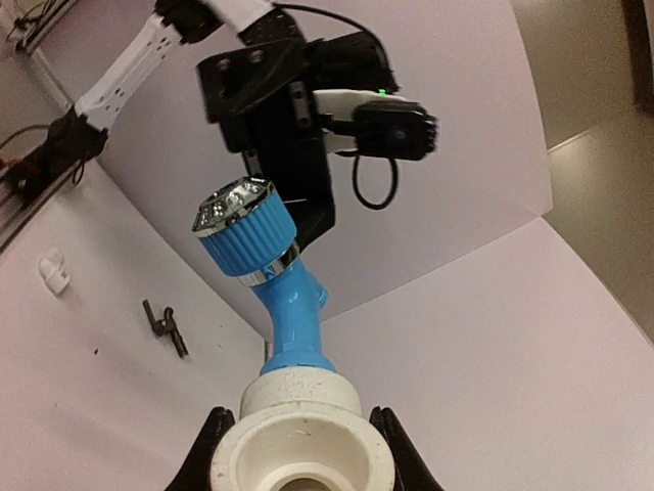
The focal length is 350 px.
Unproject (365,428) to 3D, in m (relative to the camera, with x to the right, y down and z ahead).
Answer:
(0.010, 0.038, 0.066)

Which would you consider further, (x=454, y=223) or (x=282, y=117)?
(x=454, y=223)

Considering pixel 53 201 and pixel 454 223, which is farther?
pixel 454 223

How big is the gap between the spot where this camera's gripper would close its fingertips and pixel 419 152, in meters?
0.17

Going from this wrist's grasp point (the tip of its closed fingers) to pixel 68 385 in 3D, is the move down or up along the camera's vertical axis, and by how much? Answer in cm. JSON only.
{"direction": "down", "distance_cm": 14.9}

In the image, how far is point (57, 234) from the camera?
1.610 feet

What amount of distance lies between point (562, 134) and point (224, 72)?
1.46 metres

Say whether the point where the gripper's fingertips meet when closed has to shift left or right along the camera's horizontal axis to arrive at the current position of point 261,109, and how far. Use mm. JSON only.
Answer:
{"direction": "left", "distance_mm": 43}

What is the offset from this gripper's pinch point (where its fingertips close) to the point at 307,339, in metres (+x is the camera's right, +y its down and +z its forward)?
(-0.007, -0.018, 0.030)

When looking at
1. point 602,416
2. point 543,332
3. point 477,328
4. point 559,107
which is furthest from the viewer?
point 559,107

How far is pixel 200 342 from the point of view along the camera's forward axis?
0.75 m

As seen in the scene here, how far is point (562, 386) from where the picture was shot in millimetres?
581

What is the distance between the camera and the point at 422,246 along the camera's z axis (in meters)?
0.93

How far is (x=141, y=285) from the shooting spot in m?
0.65

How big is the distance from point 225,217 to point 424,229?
0.83 metres

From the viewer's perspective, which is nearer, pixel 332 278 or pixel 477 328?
pixel 477 328

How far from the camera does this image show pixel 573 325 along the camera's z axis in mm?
655

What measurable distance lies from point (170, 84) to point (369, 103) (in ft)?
1.85

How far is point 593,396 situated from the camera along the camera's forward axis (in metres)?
0.53

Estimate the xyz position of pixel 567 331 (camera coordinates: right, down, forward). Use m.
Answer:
(0.568, 0.196, 0.653)

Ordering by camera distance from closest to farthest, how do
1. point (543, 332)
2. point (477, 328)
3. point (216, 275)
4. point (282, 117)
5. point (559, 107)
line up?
point (282, 117) < point (543, 332) < point (477, 328) < point (216, 275) < point (559, 107)

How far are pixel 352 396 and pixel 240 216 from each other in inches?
2.85

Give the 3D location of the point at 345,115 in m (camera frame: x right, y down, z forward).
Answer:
(0.018, -0.091, 0.232)

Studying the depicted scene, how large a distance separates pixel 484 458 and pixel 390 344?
389mm

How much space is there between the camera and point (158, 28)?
0.41 meters

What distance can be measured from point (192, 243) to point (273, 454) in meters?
0.82

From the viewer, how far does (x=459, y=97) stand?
0.69 meters
